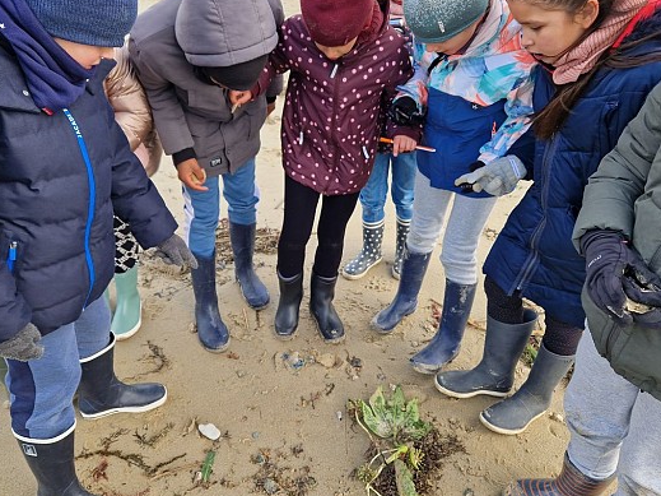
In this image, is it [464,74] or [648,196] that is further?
[464,74]

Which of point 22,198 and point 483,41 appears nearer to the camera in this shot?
point 22,198

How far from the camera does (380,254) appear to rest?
379 centimetres

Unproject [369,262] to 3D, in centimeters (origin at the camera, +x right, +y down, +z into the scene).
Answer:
(24, 8, 375)

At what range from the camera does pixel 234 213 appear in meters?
3.24

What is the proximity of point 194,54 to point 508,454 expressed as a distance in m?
2.04

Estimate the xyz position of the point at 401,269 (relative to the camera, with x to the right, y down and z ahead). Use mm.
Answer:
(392, 118, 3431)

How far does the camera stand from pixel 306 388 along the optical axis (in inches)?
116

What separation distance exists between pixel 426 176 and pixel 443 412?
1055 mm

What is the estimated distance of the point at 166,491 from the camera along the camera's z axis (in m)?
2.47

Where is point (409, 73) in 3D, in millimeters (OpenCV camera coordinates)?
(334, -738, 2599)

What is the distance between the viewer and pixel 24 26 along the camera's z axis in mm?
1554

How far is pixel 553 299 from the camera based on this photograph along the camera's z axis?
7.39 feet

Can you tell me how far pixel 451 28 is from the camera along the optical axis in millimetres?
2160

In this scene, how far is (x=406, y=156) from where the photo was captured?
3.44 meters

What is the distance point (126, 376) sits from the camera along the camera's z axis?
298cm

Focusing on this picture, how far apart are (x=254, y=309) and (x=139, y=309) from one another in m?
0.61

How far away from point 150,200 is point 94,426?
1.09 m

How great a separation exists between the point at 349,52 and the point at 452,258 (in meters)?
0.99

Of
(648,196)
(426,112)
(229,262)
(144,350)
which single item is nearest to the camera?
(648,196)

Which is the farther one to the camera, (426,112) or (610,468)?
(426,112)

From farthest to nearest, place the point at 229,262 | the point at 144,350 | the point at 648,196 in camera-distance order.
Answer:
the point at 229,262 → the point at 144,350 → the point at 648,196

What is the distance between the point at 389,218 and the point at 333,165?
1599 mm
